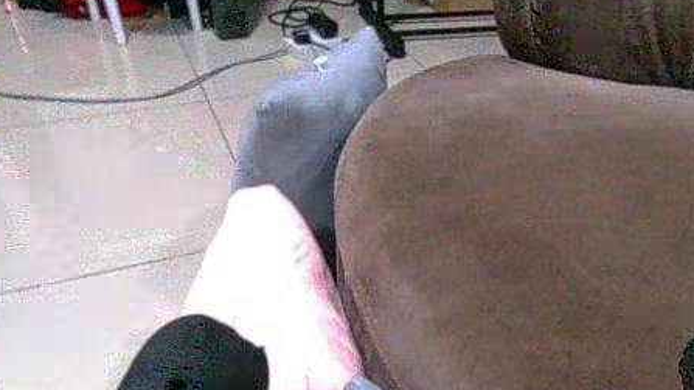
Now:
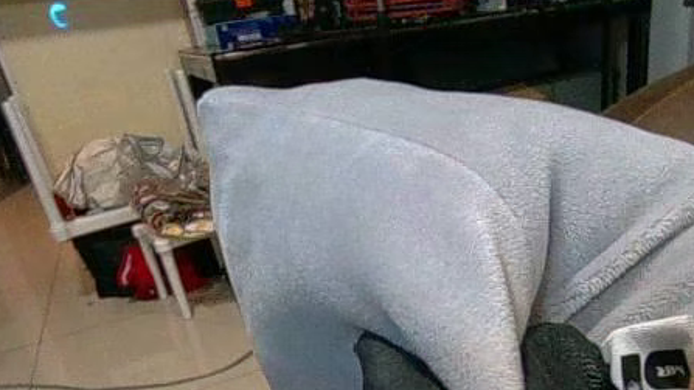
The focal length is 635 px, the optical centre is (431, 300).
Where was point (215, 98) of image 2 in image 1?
out of view
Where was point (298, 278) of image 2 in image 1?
out of view
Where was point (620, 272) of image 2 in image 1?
out of view
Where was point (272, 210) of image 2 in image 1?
out of view
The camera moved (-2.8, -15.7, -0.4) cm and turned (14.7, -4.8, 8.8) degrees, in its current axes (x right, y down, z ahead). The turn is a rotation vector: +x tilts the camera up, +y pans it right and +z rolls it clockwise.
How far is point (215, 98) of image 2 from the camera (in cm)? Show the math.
Same point in image 1: out of view, so can't triangulate
Depth by eye: about 16.4 cm
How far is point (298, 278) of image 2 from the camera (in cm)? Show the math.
Same point in image 1: out of view, so can't triangulate
Depth by eye: about 11.5 cm
